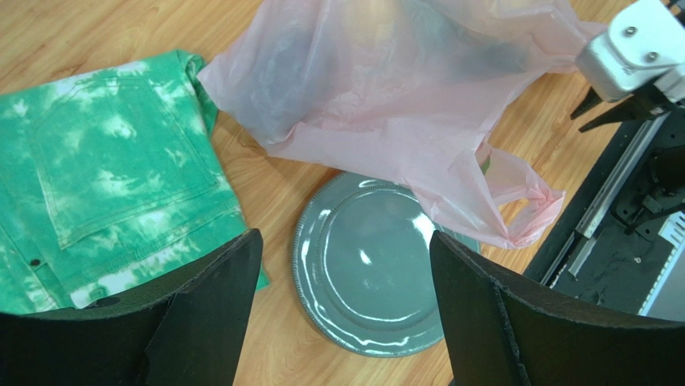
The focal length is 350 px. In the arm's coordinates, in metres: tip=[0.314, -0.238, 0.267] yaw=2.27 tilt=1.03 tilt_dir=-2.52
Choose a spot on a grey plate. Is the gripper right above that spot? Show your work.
Grey plate: pixel (365, 225)
Going straight down, the gripper lands at: (320, 245)
Offset right in the picture ≈ 0.052 m
Offset up in the picture ≈ 0.023 m
Picture right, in the arm's axes = (cos(yaw), sin(yaw)) = (cos(2.27), sin(2.27)) = (-0.644, 0.765)
Picture up, in the arm's axes = (-sin(yaw), cos(yaw)) = (-0.765, -0.644)
Move = offset right × picture right + offset up × picture up = 0.052 × (-0.644, 0.765) + 0.023 × (-0.765, -0.644) = (-0.051, 0.025) m
New position = tip + move = (0.314, -0.238) + (-0.051, 0.025) = (0.263, -0.213) m
Length of the move = √((-0.051)² + 0.025²) = 0.057 m
Lined up (within 0.02 m)? 0.057 ≥ 0.02, so no
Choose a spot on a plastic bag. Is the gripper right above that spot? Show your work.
Plastic bag: pixel (367, 86)
Going straight down, the gripper lands at: (320, 245)
Offset right in the picture ≈ 0.046 m
Offset up in the picture ≈ 0.171 m
Picture right, in the arm's axes = (cos(yaw), sin(yaw)) = (cos(2.27), sin(2.27)) = (-0.644, 0.765)
Picture up, in the arm's axes = (-sin(yaw), cos(yaw)) = (-0.765, -0.644)
Move = offset right × picture right + offset up × picture up = 0.046 × (-0.644, 0.765) + 0.171 × (-0.765, -0.644) = (-0.160, -0.075) m
New position = tip + move = (0.314, -0.238) + (-0.160, -0.075) = (0.154, -0.313) m
Length of the move = √((-0.160)² + (-0.075)²) = 0.177 m
Lined up (within 0.02 m)? 0.177 ≥ 0.02, so no
